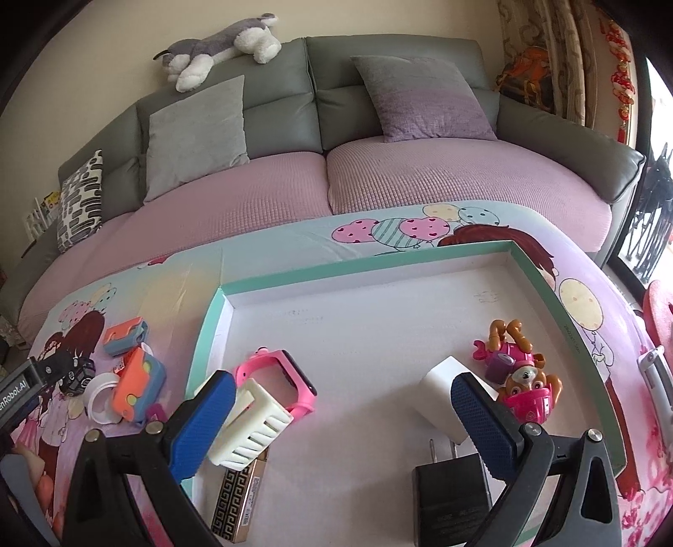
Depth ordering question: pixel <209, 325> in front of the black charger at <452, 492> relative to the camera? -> No
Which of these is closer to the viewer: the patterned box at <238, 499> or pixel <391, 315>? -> The patterned box at <238, 499>
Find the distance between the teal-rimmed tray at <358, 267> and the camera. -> 22.5 centimeters
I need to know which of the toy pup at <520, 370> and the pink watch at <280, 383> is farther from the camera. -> The pink watch
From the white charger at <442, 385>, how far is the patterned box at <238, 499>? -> 13.9 centimeters
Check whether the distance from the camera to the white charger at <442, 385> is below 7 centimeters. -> No
